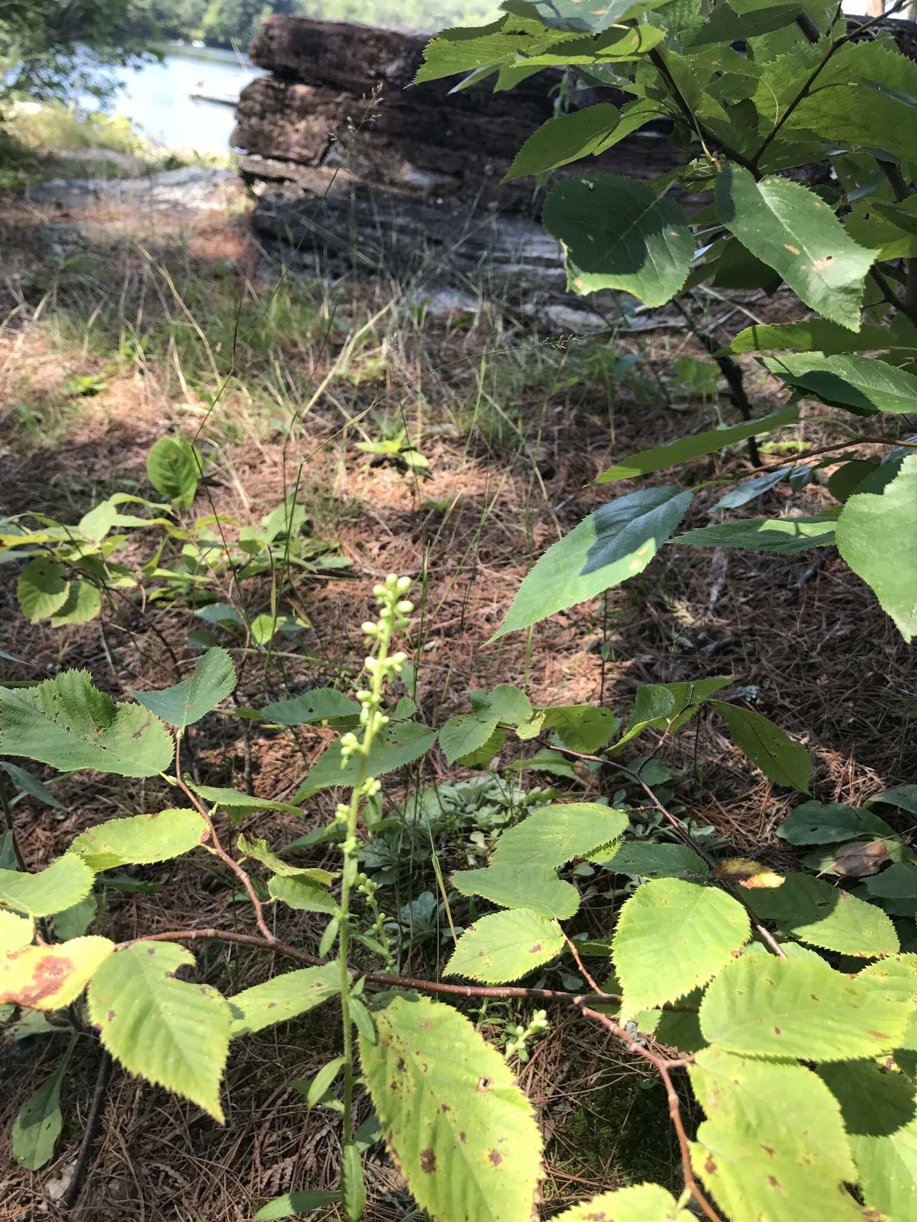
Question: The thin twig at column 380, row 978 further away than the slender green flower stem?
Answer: yep

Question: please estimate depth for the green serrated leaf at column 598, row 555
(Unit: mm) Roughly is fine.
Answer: The camera is 449 mm from the green serrated leaf at column 598, row 555.

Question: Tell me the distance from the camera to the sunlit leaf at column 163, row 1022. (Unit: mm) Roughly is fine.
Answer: It's roughly 341 mm from the lens.

